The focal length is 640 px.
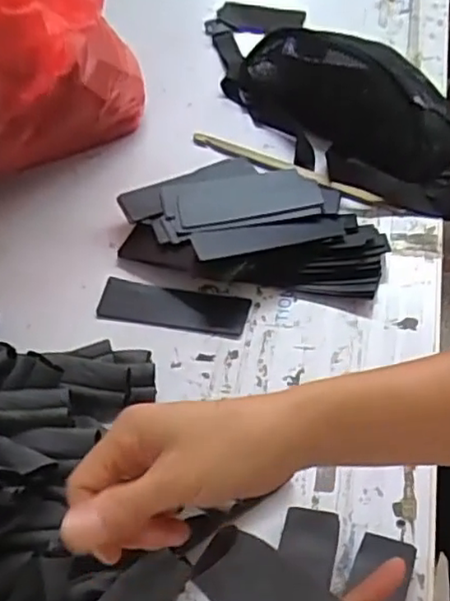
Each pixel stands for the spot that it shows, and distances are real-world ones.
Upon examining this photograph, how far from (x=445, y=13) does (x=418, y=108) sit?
316 mm

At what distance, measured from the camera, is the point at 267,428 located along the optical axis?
327 mm

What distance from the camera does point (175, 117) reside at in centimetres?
85.5

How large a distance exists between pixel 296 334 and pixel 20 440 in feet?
0.881

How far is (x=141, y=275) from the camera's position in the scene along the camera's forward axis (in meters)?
0.691

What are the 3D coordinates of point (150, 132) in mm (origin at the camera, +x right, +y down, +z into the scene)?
(-84, -195, 834)

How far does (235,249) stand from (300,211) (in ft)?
0.321

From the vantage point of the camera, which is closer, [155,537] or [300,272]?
[155,537]

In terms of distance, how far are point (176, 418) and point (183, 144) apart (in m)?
0.560

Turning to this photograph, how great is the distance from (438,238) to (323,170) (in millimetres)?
165

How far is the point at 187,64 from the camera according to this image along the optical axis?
3.023 feet

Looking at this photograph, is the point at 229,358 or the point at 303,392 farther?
the point at 229,358

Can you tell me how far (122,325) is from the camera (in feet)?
2.147

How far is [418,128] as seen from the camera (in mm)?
737

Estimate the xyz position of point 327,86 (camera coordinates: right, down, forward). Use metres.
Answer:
(0.126, -0.246, 0.796)

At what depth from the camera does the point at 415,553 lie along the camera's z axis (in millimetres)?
463

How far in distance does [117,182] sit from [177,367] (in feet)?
0.890

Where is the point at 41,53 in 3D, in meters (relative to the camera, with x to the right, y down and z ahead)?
(-0.164, -0.219, 0.659)

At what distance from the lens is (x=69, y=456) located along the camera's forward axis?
0.505 metres

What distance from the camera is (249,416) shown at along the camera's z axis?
1.080 feet
